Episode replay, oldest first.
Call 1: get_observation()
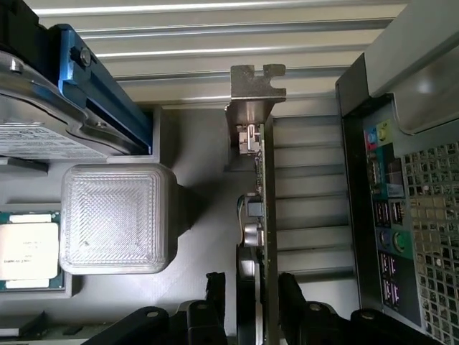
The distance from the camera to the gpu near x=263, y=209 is 135 millimeters.
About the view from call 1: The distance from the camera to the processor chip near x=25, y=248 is 191 millimeters.
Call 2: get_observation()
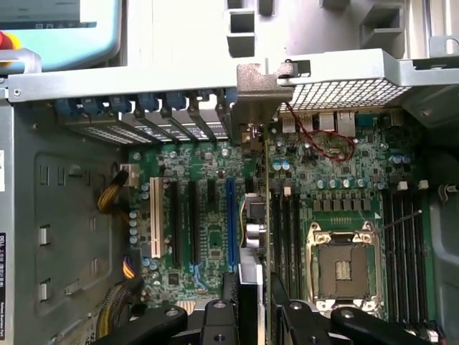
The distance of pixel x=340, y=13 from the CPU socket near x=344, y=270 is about 287 millimeters.
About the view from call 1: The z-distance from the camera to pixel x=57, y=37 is 87 millimeters.
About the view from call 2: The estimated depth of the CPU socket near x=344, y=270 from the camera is 295 millimeters.
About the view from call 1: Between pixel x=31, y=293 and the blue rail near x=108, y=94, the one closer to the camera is the blue rail near x=108, y=94.
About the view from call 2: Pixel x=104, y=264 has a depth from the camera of 276 millimeters.
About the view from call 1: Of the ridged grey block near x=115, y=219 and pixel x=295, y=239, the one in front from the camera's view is the ridged grey block near x=115, y=219.
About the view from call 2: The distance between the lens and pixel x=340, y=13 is 323 millimeters.
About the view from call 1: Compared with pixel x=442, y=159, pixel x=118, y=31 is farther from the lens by 94 millimeters.
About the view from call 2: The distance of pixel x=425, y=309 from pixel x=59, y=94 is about 373 millimeters.
